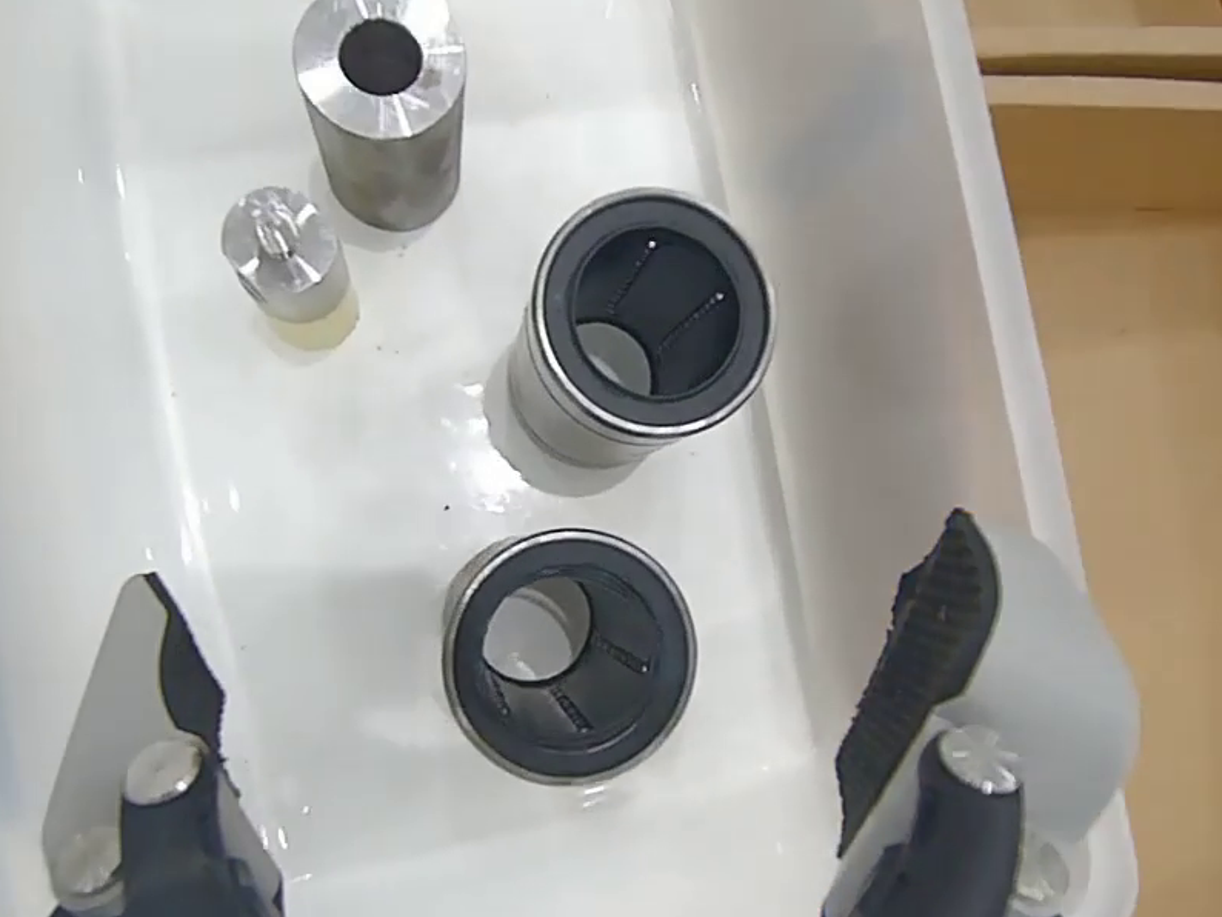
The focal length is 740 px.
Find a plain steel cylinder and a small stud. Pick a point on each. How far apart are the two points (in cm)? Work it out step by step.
Plain steel cylinder: pixel (379, 100), depth ≈ 16.4 cm
Small stud: pixel (285, 253), depth ≈ 16.4 cm
Gap in the image plane ≈ 4.1 cm
Depth gap = 16.4 - 16.4 = 0.0 cm
Straight-line distance = sqrt(gap in the image plane^2 + depth gap^2) = sqrt(4.1^2 + 0.0^2) = 4.1 cm
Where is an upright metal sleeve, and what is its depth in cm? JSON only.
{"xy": [564, 671], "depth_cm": 20.9}
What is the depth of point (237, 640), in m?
0.208
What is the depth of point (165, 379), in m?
0.205
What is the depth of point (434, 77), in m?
0.165
